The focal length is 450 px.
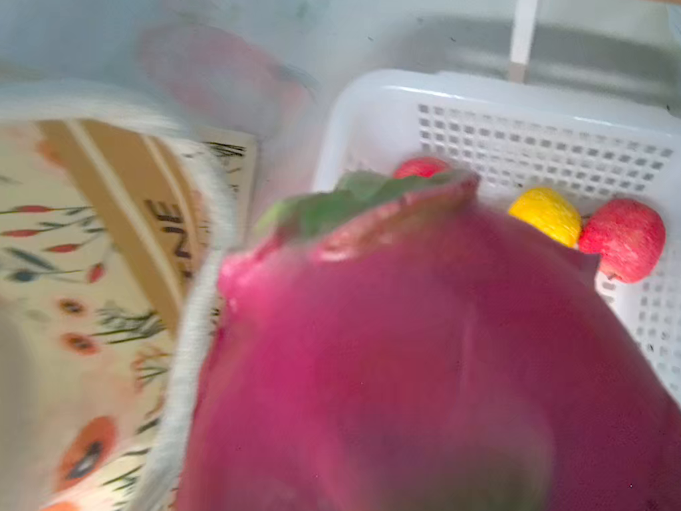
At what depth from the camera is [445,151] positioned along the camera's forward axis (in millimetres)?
328

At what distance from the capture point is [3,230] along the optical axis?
21.2 cm

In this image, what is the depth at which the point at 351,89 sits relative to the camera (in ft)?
0.948

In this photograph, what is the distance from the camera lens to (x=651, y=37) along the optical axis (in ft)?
1.104

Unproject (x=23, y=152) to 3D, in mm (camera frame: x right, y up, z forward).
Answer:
(-127, 41, 218)

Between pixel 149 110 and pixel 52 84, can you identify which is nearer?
pixel 52 84

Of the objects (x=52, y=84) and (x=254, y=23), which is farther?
(x=254, y=23)

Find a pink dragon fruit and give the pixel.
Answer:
(407,416)

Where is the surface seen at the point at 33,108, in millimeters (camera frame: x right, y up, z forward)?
(-100, 47, 177)

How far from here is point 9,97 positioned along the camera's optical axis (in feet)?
0.557

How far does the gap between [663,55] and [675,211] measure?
0.148 m

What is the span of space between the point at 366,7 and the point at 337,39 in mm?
39

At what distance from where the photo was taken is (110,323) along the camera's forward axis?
24.8 cm

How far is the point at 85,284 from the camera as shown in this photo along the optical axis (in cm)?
23.9

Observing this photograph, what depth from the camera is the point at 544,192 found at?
299 millimetres

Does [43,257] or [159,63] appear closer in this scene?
[43,257]

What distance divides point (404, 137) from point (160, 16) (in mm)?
289

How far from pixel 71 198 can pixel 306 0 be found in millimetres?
292
